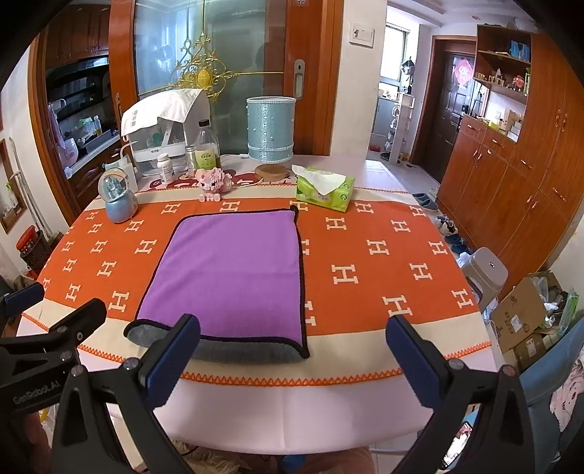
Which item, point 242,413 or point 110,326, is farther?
point 110,326

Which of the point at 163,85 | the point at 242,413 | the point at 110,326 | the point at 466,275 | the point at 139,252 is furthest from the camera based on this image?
the point at 466,275

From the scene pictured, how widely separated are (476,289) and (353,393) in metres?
1.261

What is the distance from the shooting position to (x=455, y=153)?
1570 millimetres

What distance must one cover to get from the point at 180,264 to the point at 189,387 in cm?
23.4

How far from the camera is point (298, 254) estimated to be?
429 mm

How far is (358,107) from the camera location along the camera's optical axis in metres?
0.686

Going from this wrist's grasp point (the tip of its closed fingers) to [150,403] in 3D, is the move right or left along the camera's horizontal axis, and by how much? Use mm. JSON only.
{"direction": "left", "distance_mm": 55}

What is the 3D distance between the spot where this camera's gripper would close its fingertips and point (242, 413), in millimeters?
215

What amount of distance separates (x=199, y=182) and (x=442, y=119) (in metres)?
3.234

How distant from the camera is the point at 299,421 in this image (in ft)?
0.748

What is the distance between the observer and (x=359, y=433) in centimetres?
21.2

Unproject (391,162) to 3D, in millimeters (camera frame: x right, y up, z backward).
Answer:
(1420, 1281, -2811)

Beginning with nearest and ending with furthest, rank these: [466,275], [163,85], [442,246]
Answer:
[442,246], [163,85], [466,275]

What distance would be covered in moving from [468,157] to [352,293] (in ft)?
6.658

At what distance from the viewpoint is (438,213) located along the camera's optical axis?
190.3cm

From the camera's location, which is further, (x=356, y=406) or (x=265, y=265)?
(x=265, y=265)

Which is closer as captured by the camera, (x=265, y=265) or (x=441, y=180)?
(x=265, y=265)

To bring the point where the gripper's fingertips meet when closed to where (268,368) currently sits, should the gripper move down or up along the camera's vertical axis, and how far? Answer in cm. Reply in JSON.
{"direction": "down", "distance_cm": 12.8}

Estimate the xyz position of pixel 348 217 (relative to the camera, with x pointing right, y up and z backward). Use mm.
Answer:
(133, 81, -529)

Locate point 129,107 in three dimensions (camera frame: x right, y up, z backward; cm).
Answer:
(-68.2, 59.8, -59.1)

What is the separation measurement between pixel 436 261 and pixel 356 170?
451 millimetres

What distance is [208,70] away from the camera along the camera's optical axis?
0.573 m

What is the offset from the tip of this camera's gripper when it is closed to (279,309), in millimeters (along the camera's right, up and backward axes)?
(-24, -56, -217)

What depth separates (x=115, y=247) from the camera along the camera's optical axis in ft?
1.390

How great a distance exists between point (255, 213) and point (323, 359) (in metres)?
0.355

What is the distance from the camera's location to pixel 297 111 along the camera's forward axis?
711mm
